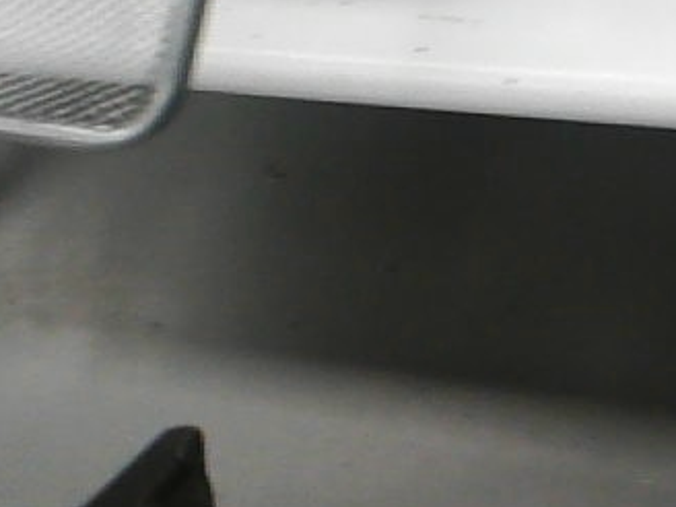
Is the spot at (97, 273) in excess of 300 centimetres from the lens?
no
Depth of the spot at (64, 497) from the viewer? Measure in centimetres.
123.9 centimetres
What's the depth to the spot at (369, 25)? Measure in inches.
13.2 inches
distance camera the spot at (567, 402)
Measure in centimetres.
105.4 centimetres
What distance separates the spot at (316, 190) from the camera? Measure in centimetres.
120.7 centimetres
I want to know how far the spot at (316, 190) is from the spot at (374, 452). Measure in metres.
0.311 metres
